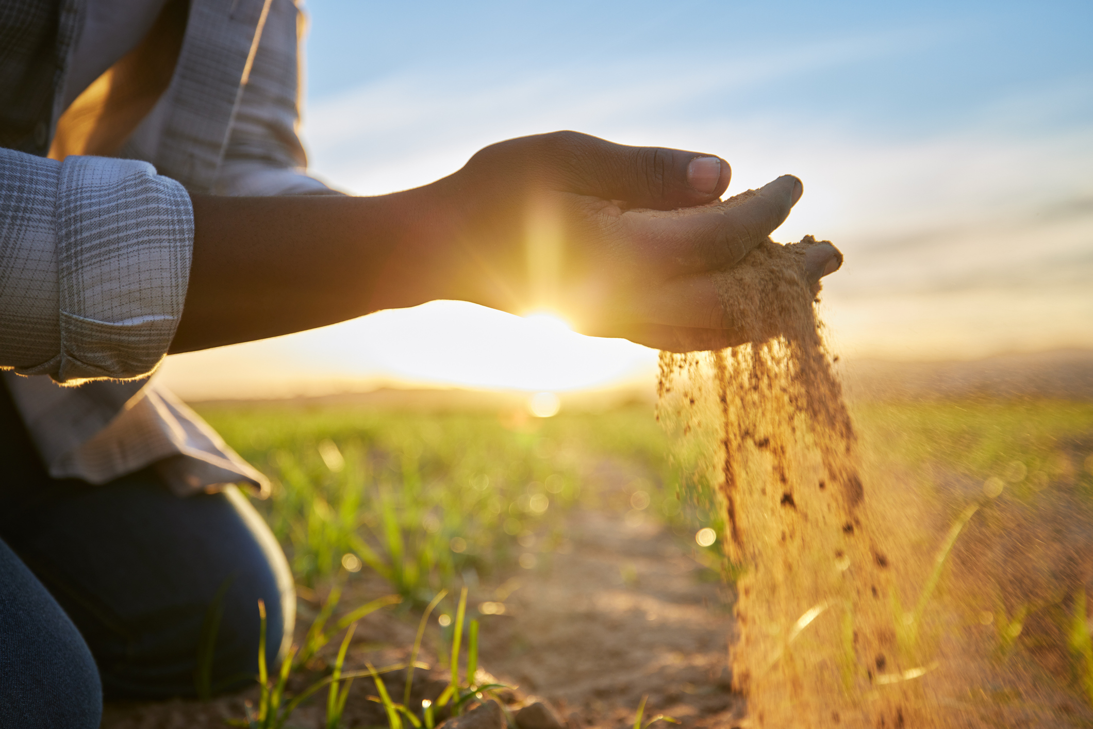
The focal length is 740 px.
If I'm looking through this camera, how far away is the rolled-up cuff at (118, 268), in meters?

0.452 meters

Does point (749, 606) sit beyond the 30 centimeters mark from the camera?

Yes

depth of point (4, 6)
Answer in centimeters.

54.6 centimeters

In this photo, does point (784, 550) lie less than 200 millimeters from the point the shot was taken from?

No

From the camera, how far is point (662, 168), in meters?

0.512 meters

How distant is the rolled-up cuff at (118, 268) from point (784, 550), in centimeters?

53.0 centimeters

